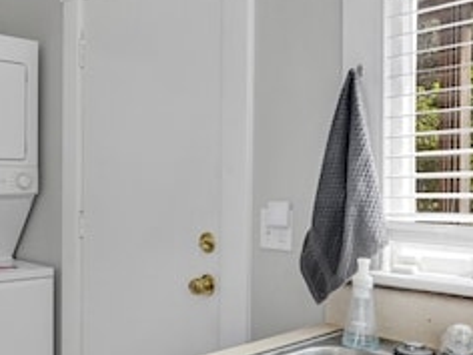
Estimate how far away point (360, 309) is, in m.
1.35
